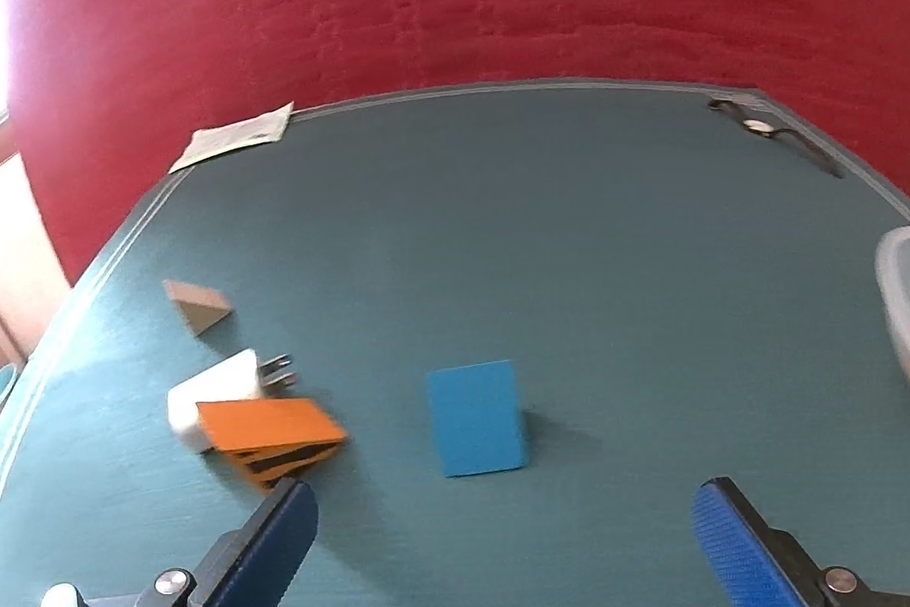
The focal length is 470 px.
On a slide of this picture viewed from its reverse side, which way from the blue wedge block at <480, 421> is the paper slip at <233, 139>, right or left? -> Right
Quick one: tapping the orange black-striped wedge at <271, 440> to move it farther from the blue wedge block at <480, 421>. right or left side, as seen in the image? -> Right
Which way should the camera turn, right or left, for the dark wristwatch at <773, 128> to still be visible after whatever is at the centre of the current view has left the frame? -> Right
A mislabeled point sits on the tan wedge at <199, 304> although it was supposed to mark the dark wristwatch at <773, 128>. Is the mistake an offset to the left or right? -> Left
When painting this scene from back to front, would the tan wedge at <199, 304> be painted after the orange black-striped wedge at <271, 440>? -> No
